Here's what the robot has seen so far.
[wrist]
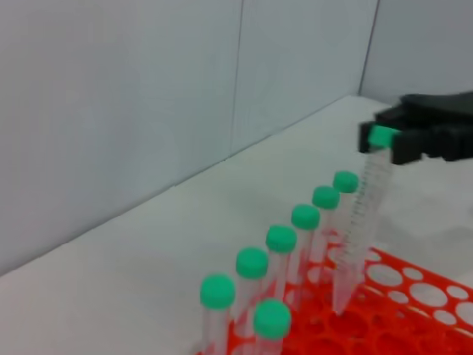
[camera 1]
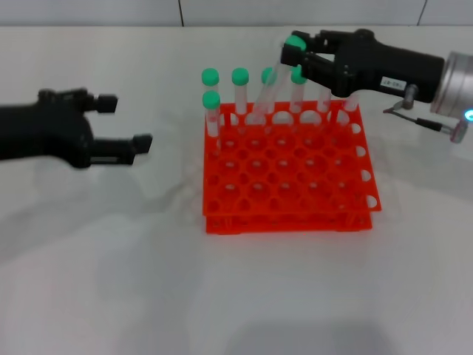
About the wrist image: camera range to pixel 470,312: 47.0 centimetres
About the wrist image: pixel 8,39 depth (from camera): 39.0 centimetres
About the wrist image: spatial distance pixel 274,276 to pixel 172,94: 26.7 centimetres
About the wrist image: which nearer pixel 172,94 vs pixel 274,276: Pixel 274,276
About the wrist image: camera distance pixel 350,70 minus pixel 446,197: 24.1 centimetres
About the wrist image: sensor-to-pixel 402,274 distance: 43.3 centimetres
